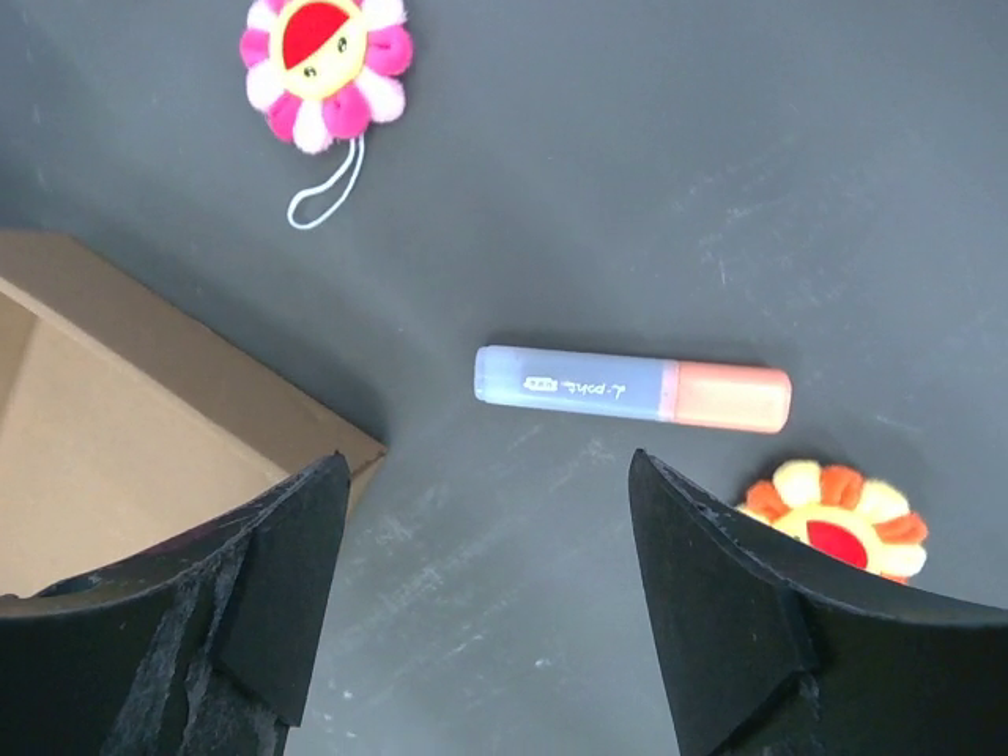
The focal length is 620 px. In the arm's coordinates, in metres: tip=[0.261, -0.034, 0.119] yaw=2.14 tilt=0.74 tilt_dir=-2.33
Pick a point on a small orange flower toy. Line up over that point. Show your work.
Small orange flower toy: at (859, 520)
Spot straight below the gripper: (543, 398)
Error right in the image ≈ 0.116 m
Error up in the image ≈ -0.038 m
Image right, in the arm's axes = (cos(yaw), sin(yaw)) = (cos(2.14), sin(2.14)) = (-0.539, 0.842)
Image up, in the arm's axes = (-sin(yaw), cos(yaw)) = (-0.842, -0.539)
Move = error right * image right + error up * image up = 0.116 * (-0.539, 0.842) + (-0.038) * (-0.842, -0.539) = (-0.031, 0.118) m
New position = tip + move = (0.261, -0.034) + (-0.031, 0.118) = (0.230, 0.084) m
Distance to move = sqrt((-0.031)^2 + 0.118^2) = 0.122 m
Lined up already (within 0.02 m)? 0.122 >= 0.02, so no
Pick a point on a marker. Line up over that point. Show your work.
Marker: at (733, 397)
Spot straight below the gripper: (543, 398)
Error right in the image ≈ 0.070 m
Error up in the image ≈ 0.004 m
Image right, in the arm's axes = (cos(yaw), sin(yaw)) = (cos(2.14), sin(2.14)) = (-0.539, 0.842)
Image up, in the arm's axes = (-sin(yaw), cos(yaw)) = (-0.842, -0.539)
Move = error right * image right + error up * image up = 0.070 * (-0.539, 0.842) + 0.004 * (-0.842, -0.539) = (-0.041, 0.057) m
New position = tip + move = (0.261, -0.034) + (-0.041, 0.057) = (0.220, 0.023) m
Distance to move = sqrt((-0.041)^2 + 0.057^2) = 0.070 m
Lined up already (within 0.02 m)? 0.070 >= 0.02, so no
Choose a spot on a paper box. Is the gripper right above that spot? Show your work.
Paper box: at (142, 426)
Spot straight below the gripper: (543, 398)
Error right in the image ≈ -0.194 m
Error up in the image ≈ -0.024 m
Image right, in the arm's axes = (cos(yaw), sin(yaw)) = (cos(2.14), sin(2.14)) = (-0.539, 0.842)
Image up, in the arm's axes = (-sin(yaw), cos(yaw)) = (-0.842, -0.539)
Move = error right * image right + error up * image up = -0.194 * (-0.539, 0.842) + (-0.024) * (-0.842, -0.539) = (0.125, -0.150) m
New position = tip + move = (0.261, -0.034) + (0.125, -0.150) = (0.386, -0.184) m
Distance to move = sqrt(0.125^2 + (-0.150)^2) = 0.195 m
Lined up (within 0.02 m)? 0.195 >= 0.02, so no
